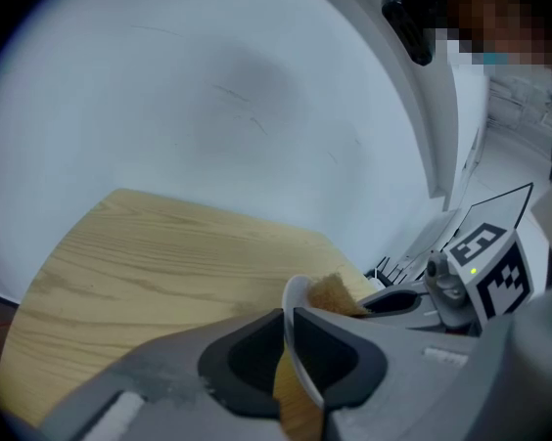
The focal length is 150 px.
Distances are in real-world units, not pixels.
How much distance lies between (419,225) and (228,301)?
159.7 centimetres

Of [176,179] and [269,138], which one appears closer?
[176,179]

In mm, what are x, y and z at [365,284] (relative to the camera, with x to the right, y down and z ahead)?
(221, 155, 309)

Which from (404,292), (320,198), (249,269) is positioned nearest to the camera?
(404,292)

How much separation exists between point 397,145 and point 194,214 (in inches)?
28.05

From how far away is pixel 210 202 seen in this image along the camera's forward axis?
31.4cm

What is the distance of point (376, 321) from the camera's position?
0.10 meters

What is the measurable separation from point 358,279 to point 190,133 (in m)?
0.48

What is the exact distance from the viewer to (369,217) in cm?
60.3

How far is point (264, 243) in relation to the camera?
283 mm

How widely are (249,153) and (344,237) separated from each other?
0.50 meters

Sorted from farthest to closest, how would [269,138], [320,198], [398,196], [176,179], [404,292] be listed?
1. [398,196]
2. [320,198]
3. [269,138]
4. [176,179]
5. [404,292]

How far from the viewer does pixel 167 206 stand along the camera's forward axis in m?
0.24

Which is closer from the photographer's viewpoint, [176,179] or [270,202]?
[176,179]

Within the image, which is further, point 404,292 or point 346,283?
point 346,283

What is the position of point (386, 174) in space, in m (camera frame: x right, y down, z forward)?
(0.442, -0.195, 0.505)

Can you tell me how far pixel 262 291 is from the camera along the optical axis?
184 millimetres

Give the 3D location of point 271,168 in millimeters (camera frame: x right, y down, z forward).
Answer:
(-10, -120, 333)

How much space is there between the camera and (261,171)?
32.8cm

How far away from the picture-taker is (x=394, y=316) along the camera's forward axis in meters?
0.09

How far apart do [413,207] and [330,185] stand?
844 millimetres

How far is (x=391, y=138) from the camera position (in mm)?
416

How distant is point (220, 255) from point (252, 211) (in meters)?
0.18
